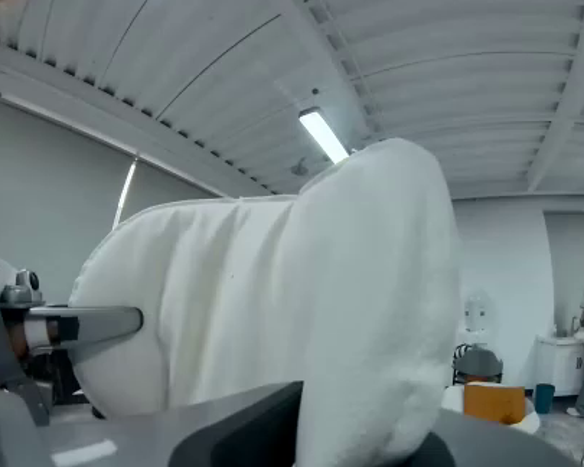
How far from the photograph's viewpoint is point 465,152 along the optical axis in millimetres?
2072

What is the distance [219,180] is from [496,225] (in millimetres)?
3887

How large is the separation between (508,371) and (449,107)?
3.124m

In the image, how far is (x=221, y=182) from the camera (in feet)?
10.066

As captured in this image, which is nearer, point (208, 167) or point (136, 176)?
point (136, 176)

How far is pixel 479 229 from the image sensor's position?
243.7 centimetres

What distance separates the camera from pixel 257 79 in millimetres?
1818

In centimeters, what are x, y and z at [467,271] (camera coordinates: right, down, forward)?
(237.5, 42.7, 237.7)

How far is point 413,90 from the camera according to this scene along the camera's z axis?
161.8 centimetres

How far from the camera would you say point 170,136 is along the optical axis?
2482 millimetres

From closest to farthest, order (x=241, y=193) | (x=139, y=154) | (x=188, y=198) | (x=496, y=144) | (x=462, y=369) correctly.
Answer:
(x=462, y=369) < (x=496, y=144) < (x=139, y=154) < (x=188, y=198) < (x=241, y=193)

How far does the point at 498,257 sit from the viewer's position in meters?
2.168

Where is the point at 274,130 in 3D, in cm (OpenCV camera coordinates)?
(-20.4, -115.1, 242.1)

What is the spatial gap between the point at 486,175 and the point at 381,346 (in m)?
3.469

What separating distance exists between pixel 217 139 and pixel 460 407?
3769 millimetres

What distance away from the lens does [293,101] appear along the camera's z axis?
201.6 centimetres

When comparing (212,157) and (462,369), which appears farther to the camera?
(212,157)
